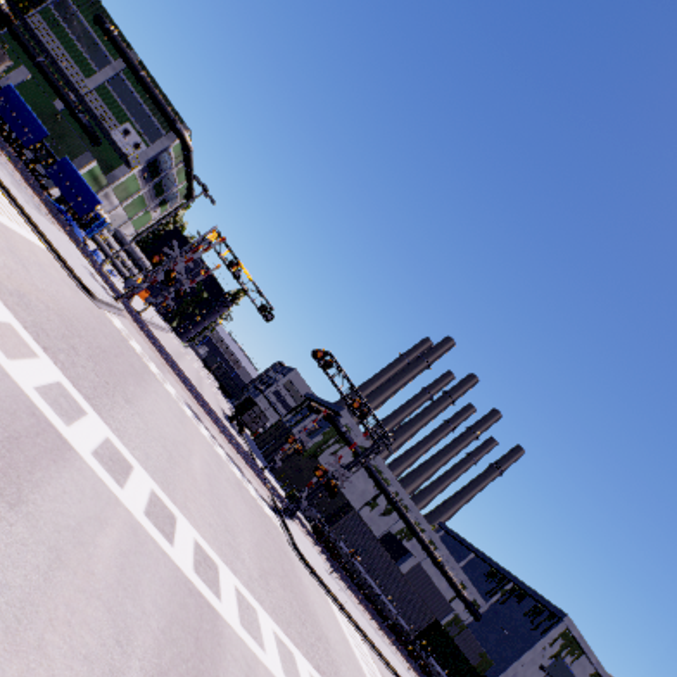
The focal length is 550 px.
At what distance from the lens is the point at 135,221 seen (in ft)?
251

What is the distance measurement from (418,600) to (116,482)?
1627 inches

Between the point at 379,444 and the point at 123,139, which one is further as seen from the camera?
the point at 123,139

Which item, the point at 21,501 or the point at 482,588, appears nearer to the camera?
the point at 21,501

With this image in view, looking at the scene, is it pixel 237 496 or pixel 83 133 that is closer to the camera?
pixel 237 496

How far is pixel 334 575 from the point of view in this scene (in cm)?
3760

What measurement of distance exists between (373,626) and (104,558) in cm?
3684

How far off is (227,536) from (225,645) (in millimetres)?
6428

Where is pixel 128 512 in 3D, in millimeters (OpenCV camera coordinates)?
(-3493, 2904, 8747)

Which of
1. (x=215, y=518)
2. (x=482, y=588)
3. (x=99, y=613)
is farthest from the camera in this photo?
(x=482, y=588)

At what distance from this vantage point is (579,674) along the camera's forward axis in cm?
5696

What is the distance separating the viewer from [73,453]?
8.44 m

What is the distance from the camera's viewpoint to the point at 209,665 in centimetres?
710

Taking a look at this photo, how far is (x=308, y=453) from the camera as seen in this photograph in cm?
5944

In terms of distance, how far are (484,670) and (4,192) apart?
6088cm

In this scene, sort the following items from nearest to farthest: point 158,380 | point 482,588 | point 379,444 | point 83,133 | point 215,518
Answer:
point 215,518 < point 158,380 < point 379,444 < point 83,133 < point 482,588

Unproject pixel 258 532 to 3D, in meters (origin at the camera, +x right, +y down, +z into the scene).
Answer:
(-3.10, 7.49, 20.21)

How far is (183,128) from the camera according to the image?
5974 cm

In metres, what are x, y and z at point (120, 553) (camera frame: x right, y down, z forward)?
(-3.03, 2.98, 7.19)

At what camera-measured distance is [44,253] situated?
862 inches

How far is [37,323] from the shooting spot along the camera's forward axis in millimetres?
12489

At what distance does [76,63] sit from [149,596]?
63.1 metres

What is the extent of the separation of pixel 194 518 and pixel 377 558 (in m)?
34.4
